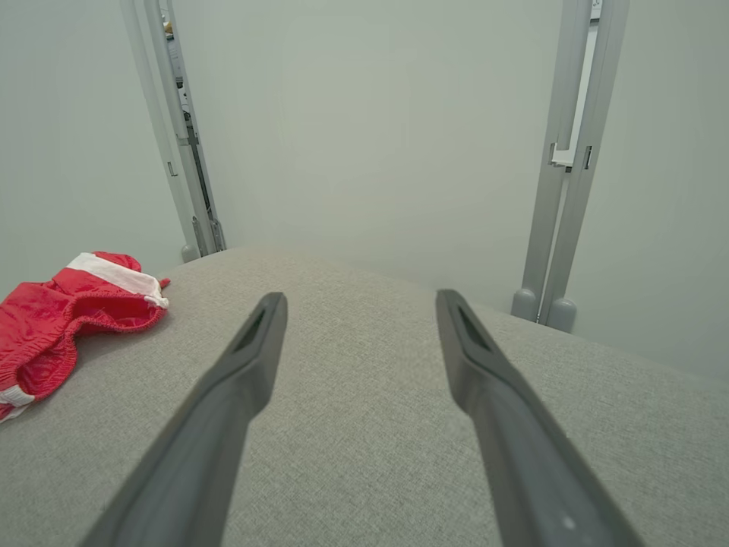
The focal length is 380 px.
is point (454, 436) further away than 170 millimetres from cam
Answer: Yep.
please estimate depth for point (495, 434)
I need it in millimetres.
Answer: 72
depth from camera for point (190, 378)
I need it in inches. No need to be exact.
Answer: 13
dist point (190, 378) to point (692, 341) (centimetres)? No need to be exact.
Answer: 72
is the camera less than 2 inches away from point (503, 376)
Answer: Nope.
